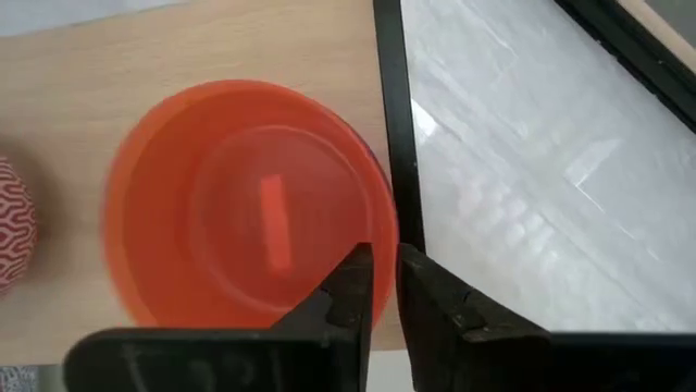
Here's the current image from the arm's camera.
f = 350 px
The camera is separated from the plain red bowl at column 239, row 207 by 6.8 inches.
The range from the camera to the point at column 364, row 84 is 7.2 inches.
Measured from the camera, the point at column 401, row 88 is 7.2 inches away.
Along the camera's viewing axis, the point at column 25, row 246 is 7.1 inches out.
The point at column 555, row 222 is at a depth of 12.6 inches.
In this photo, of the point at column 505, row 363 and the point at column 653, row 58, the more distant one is the point at column 653, row 58.
